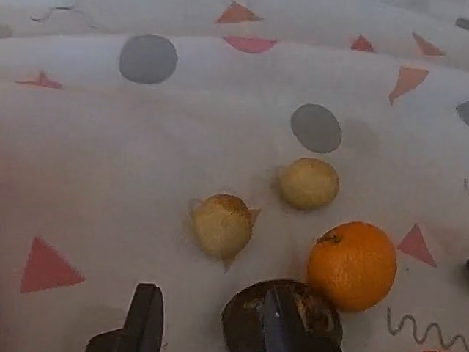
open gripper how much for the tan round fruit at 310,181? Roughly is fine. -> 1 inch.
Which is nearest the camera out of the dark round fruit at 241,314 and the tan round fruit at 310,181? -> The dark round fruit.
